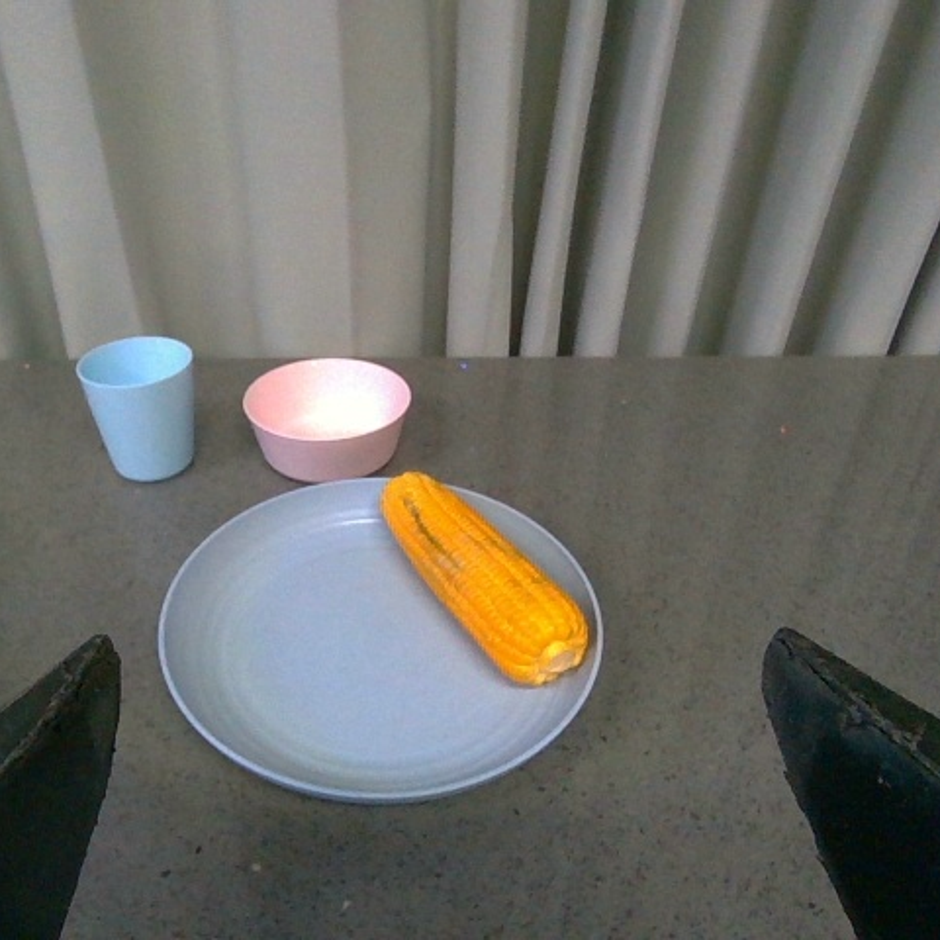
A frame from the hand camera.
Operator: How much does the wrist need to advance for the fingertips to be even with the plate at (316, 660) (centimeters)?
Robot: 22.7cm ahead.
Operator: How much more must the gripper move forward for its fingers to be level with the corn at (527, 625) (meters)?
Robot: Roughly 0.211m.
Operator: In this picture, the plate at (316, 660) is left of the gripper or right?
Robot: Left, judging by the image.
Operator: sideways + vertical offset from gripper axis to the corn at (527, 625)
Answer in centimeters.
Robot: Move the gripper 6.4cm right and 17.7cm down.
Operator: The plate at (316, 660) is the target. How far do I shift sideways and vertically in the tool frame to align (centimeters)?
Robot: Go 3.9cm left and 21.4cm down.
